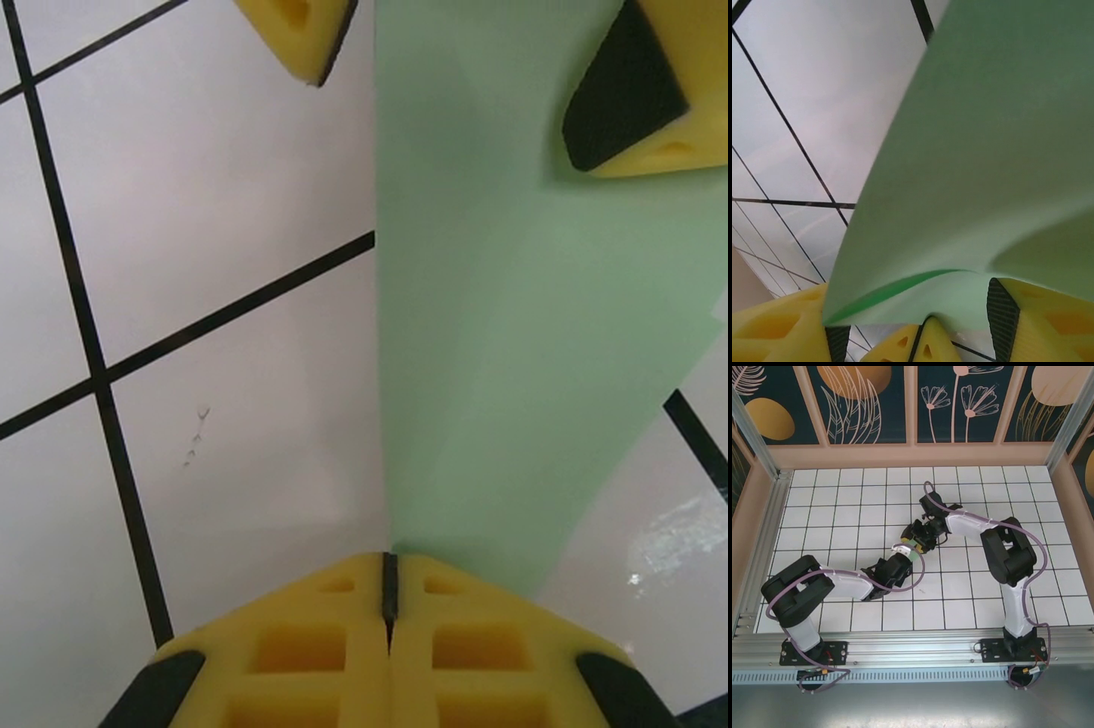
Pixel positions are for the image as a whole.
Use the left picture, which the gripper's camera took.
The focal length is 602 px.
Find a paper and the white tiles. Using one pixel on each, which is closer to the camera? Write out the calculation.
Paper: pixel (522, 334), depth ≈ 10.9 cm
White tiles: pixel (204, 228), depth ≈ 13.8 cm
Comparison: 10.9 < 13.8
Closer: paper
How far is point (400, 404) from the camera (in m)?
0.11
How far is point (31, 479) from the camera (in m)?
0.13
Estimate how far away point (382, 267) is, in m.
0.12
